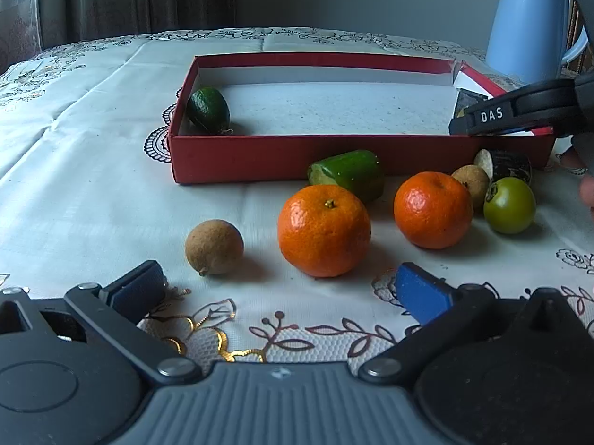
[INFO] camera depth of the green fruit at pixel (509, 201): 17.3 centimetres
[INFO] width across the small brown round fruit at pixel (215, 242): 2.6 centimetres
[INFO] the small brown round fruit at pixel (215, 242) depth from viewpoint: 15.1 centimetres
